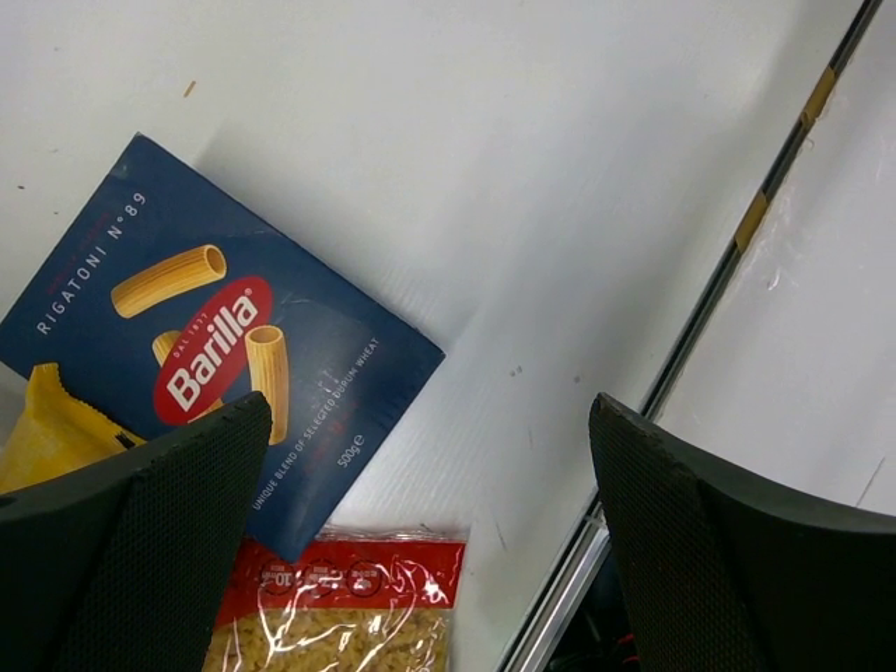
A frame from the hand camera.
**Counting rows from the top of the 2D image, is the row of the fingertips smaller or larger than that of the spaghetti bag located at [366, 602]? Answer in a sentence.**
The row number is smaller for the fingertips.

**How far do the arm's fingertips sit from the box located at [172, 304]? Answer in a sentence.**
The separation between the fingertips and the box located at [172, 304] measures 18.8 cm.

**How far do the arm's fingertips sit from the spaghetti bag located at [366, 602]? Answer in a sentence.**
The separation between the fingertips and the spaghetti bag located at [366, 602] measures 23.5 cm.

